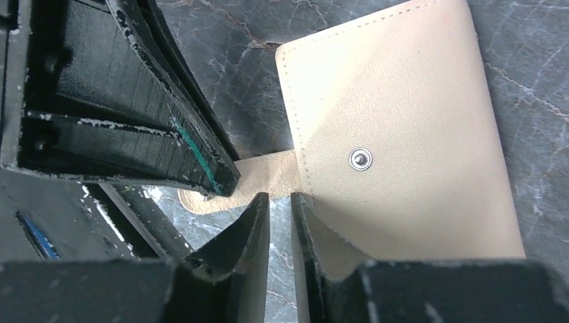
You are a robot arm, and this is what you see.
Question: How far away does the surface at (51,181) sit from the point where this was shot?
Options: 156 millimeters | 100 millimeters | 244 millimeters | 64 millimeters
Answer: 244 millimeters

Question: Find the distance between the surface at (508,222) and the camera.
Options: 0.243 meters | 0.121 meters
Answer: 0.121 meters

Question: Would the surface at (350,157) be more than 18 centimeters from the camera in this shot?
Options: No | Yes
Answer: No

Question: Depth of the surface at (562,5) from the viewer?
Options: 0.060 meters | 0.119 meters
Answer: 0.119 meters

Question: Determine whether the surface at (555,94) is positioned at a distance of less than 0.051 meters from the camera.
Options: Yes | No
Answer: No

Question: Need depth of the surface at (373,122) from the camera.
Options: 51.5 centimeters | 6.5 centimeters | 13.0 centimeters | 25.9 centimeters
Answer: 13.0 centimeters

